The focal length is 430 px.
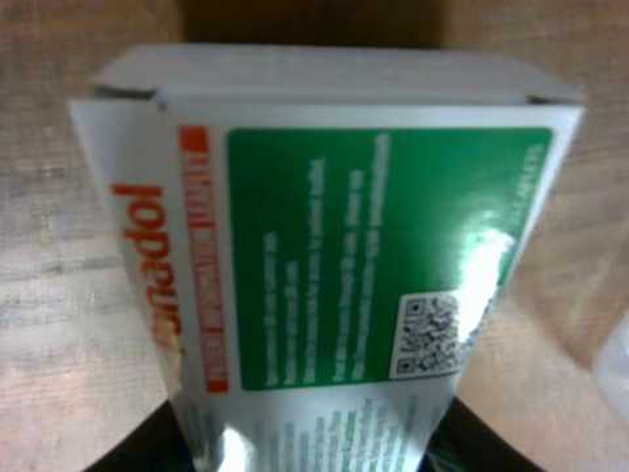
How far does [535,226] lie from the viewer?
0.292ft

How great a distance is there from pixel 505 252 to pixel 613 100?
0.046m

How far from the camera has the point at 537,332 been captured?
10.8 centimetres

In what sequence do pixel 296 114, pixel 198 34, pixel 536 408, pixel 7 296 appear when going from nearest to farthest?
pixel 296 114 < pixel 198 34 < pixel 7 296 < pixel 536 408

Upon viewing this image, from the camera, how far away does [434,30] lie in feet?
0.216

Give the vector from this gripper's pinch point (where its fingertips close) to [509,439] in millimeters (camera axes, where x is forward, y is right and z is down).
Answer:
(42, 64, 32)

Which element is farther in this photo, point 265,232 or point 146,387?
point 146,387

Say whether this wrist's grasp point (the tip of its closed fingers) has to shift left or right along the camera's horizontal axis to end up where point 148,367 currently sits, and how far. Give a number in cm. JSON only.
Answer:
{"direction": "left", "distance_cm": 3.9}

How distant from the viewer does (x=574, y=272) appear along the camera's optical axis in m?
0.098

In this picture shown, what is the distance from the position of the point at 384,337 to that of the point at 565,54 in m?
0.056

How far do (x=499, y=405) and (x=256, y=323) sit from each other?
0.103m

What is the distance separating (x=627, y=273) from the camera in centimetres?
9.9

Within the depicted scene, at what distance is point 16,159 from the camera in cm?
7.1

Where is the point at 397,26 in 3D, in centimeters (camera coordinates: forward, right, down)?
(6.5, 1.3, -3.2)

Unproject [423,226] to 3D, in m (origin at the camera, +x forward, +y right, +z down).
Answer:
(0.048, 0.012, -0.001)

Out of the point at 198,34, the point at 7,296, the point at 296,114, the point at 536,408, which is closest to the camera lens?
the point at 296,114

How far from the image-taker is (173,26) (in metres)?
0.062

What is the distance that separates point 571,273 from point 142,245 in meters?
0.094

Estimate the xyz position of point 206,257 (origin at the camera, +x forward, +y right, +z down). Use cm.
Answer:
(4.8, -1.2, 0.2)

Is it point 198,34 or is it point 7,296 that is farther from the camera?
point 7,296

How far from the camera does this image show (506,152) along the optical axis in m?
0.045

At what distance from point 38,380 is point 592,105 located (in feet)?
0.431

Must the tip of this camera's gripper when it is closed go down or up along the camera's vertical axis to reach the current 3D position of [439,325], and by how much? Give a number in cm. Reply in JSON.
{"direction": "up", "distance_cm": 2.2}

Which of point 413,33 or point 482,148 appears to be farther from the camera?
point 413,33

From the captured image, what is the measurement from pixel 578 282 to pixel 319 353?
7.6cm

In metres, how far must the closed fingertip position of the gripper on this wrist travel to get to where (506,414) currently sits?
0.071

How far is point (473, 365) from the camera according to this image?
4.44 inches
